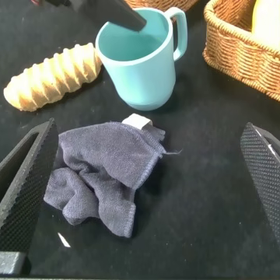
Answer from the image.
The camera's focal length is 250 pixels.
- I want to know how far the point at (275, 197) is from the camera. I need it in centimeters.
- The distance between the lens and the point at (275, 197) is 10 cm.
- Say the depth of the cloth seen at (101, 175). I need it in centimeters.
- The distance from the camera to the cloth seen at (101, 175) is 26 cm.
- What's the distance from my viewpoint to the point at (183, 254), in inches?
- The camera sees the point at (183, 254) at a depth of 9 in.
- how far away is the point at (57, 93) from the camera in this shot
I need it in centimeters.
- The camera is separated from the point at (57, 93) by 35 cm.
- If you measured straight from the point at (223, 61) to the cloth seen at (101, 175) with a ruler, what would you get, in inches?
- Taking depth into account, the point at (223, 61) and the cloth seen at (101, 175) are 8 in apart.
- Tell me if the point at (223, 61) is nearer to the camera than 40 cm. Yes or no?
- yes
